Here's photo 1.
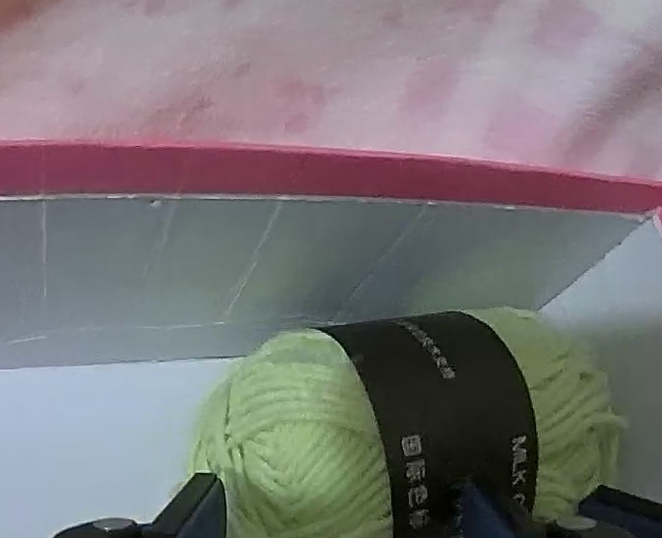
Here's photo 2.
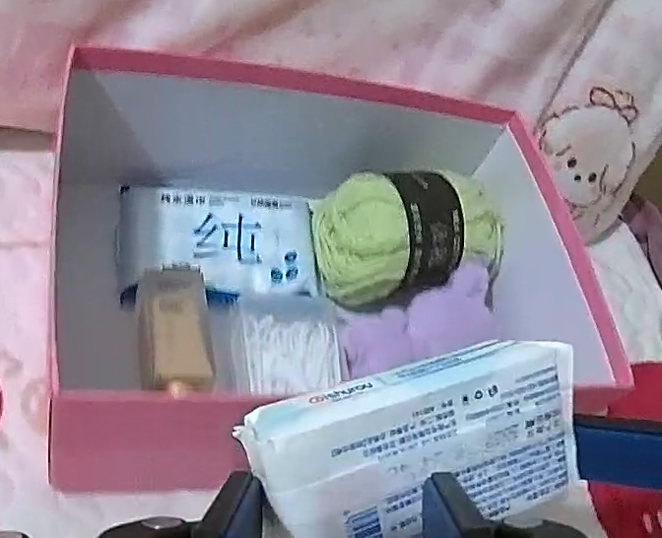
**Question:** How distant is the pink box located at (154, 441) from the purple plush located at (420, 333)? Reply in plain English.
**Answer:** The vector from the purple plush located at (420, 333) to the pink box located at (154, 441) has a length of 180 millimeters.

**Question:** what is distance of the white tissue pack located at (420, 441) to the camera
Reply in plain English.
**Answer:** From the lens, the white tissue pack located at (420, 441) is about 158 millimeters away.

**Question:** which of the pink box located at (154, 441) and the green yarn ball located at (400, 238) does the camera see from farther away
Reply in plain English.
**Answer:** When the pink box located at (154, 441) and the green yarn ball located at (400, 238) are compared by camera distance, the farther is the green yarn ball.

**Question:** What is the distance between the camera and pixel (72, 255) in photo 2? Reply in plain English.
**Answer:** The distance between the lens and pixel (72, 255) in photo 2 is 408 millimeters.

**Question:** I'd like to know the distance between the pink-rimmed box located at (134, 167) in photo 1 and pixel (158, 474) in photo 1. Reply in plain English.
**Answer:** The estimated distance from pixel (158, 474) in photo 1 to the pink-rimmed box located at (134, 167) in photo 1 is 102 millimeters.

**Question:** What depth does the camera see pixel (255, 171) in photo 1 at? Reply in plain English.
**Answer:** From the look of it, pixel (255, 171) in photo 1 is 131 millimeters from the camera.

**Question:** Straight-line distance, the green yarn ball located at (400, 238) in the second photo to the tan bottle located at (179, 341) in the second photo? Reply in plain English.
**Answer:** Taking depth into account, the green yarn ball located at (400, 238) in the second photo and the tan bottle located at (179, 341) in the second photo are 138 millimeters apart.

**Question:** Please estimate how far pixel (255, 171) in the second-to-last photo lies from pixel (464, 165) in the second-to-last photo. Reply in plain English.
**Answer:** As the crow flies, pixel (255, 171) in the second-to-last photo to pixel (464, 165) in the second-to-last photo is 41 millimeters.

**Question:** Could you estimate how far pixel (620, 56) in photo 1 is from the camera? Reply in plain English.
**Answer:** Seen from the camera, pixel (620, 56) in photo 1 lies at a depth of 161 millimeters.

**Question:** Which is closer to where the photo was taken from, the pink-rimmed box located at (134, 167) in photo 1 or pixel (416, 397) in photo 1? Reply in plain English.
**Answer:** Of the pink-rimmed box located at (134, 167) in photo 1 and pixel (416, 397) in photo 1, the one in front from the camera's view is the pink-rimmed box located at (134, 167) in photo 1.

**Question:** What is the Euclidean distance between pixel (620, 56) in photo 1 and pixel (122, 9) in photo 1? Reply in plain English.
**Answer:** Pixel (620, 56) in photo 1 and pixel (122, 9) in photo 1 are 112 millimeters apart.

